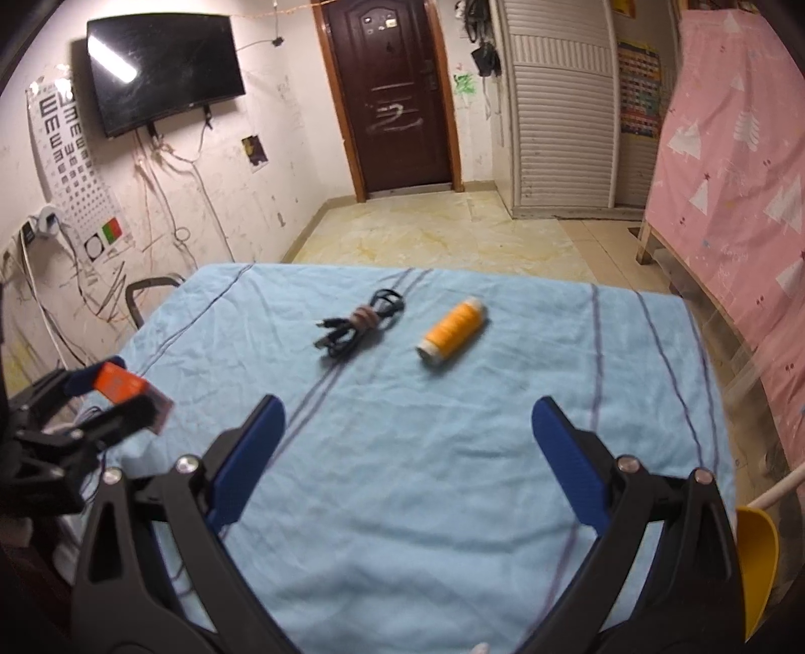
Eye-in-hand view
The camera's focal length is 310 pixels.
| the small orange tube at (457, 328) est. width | 21 mm |
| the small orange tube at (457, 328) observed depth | 200 mm |
